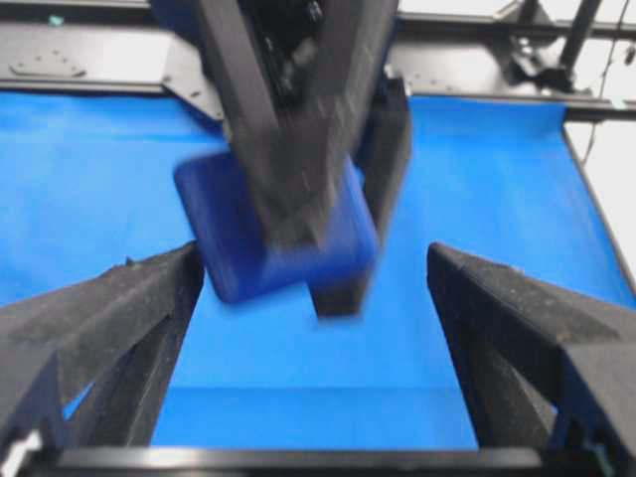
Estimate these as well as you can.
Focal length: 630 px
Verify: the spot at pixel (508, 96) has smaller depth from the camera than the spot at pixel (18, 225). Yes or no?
No

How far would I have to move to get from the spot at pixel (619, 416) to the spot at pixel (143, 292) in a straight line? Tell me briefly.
About 8.6 cm, straight-line.

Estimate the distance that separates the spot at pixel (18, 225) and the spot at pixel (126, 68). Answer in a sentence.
My estimate is 23.6 cm.

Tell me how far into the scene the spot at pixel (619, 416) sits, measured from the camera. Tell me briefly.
8.2 cm, roughly.

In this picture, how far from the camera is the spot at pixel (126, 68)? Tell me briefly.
67.7 cm from the camera.

